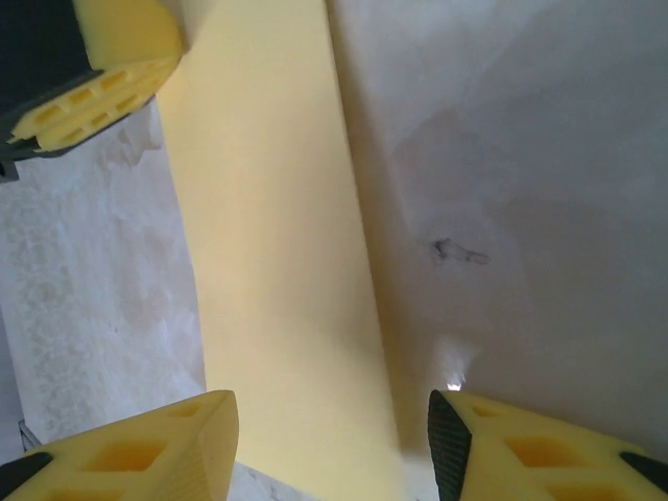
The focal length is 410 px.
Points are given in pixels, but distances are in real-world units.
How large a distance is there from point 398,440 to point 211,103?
0.412 ft

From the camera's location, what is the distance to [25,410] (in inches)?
21.55

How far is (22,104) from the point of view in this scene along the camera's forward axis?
0.11 m

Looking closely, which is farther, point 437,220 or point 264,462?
point 264,462

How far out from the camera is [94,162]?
0.757 feet

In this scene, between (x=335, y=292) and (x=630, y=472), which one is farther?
(x=335, y=292)

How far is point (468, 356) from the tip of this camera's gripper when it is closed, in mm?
32

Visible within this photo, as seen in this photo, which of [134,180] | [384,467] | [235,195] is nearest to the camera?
[384,467]

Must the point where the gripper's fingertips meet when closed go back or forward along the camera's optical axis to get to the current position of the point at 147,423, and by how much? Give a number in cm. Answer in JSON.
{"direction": "back", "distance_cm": 2.0}

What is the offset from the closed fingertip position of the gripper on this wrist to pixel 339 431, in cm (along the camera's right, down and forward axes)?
(0.1, 2.0, 3.4)

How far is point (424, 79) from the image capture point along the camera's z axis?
3.53 inches

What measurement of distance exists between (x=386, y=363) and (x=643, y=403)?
0.184ft

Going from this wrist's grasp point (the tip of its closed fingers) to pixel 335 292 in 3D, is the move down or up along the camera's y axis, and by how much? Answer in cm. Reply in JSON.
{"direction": "up", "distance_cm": 2.4}

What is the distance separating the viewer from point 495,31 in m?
0.08

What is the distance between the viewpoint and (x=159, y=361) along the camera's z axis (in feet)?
0.70

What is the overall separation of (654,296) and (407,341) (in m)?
0.05

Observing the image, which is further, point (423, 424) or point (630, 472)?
point (423, 424)

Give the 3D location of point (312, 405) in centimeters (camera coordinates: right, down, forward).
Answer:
(-0.7, 4.9, 13.4)

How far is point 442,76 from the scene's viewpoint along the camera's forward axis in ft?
0.29

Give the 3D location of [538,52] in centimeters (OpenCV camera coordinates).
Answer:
(3.7, -3.7, 7.4)

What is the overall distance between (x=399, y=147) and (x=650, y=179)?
0.162ft

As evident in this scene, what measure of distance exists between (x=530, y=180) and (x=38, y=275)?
0.43 meters

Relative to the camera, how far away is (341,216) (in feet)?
0.37

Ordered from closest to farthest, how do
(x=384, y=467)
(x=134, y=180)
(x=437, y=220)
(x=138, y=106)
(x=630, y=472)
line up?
(x=630, y=472) < (x=437, y=220) < (x=384, y=467) < (x=138, y=106) < (x=134, y=180)

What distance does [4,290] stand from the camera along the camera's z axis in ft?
1.67

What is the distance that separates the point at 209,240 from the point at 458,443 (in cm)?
11.9

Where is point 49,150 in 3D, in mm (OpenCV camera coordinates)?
(-107, -39, 153)
